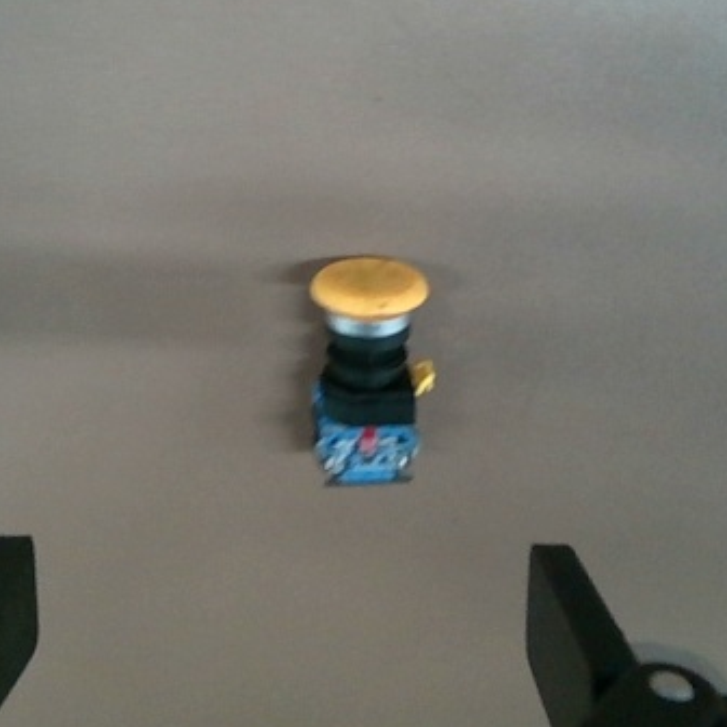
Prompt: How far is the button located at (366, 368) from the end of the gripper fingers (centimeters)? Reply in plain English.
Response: The button located at (366, 368) sits 12.8 cm from the gripper's fingertips.

